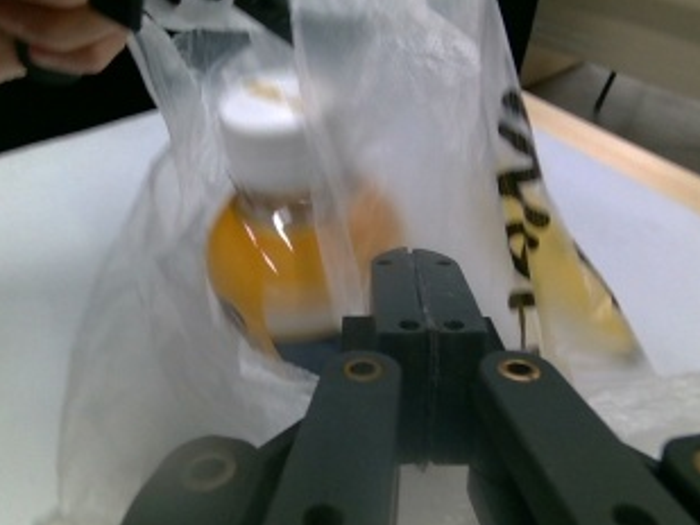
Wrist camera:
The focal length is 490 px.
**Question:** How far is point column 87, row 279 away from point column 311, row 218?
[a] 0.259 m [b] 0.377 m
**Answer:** a

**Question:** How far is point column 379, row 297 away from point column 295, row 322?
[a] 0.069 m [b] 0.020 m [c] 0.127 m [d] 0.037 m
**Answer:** d

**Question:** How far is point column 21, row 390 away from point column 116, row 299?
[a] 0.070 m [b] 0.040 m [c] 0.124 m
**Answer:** a

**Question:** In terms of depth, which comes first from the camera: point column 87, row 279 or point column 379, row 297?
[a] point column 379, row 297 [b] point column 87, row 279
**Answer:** a

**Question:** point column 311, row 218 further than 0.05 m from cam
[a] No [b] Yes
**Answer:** b

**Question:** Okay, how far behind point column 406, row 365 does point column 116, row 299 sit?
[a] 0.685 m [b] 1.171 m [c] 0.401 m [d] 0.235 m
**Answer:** d

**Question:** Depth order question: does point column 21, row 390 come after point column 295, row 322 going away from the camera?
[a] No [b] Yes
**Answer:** b

